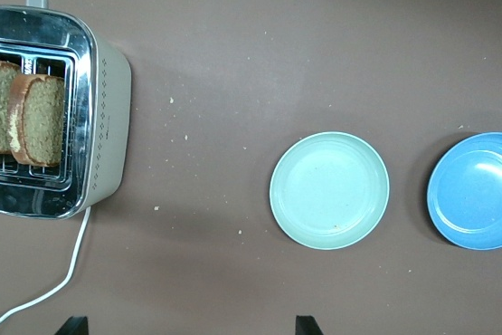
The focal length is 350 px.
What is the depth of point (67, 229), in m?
0.618
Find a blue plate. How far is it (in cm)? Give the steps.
Position in the image: (470, 192)
Opposite edges: (464, 139), (464, 247)
Apparent size = 247 - 139 = 108 px
Real size ≈ 18.3 cm
Distance from the camera = focal length · real size / apparent size = 350 · 18.3 / 108 = 59.3 cm
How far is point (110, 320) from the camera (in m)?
0.645
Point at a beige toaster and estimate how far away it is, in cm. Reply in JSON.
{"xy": [108, 114], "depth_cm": 46.7}
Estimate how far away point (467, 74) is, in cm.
56.4
